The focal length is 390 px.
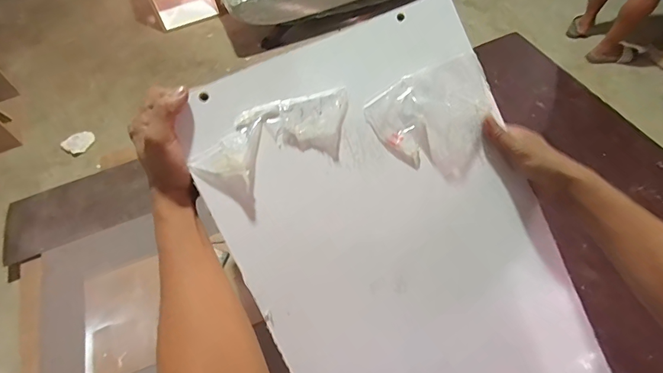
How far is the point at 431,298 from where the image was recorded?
0.436 m

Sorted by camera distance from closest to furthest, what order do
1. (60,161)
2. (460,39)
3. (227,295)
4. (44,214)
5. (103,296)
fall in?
(227,295)
(460,39)
(103,296)
(44,214)
(60,161)

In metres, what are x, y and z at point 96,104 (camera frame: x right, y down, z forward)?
(-1.338, -0.467, 2.204)

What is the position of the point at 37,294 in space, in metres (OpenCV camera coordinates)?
(-1.115, 0.410, 1.466)

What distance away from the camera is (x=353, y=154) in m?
0.422

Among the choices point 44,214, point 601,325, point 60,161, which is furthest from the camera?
point 60,161

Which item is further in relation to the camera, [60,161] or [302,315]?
[60,161]

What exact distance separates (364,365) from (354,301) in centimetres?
7.2

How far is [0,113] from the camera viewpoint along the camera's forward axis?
82.97 inches

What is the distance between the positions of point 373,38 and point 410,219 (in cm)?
20.7

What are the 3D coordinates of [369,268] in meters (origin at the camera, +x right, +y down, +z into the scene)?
(0.041, 0.090, 0.425)

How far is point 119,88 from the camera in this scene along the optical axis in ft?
7.457

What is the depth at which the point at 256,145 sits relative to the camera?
396mm

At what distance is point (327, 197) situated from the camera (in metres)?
0.414

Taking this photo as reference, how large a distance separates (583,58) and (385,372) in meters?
2.454

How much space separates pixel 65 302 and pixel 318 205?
1.442 m

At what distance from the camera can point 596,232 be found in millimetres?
420

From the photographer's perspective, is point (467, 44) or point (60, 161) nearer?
point (467, 44)

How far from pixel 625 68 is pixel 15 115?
3425mm

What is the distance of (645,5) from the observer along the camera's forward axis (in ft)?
5.854

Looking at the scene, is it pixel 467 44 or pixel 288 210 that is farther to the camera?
pixel 467 44

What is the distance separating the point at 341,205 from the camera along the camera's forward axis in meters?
0.417
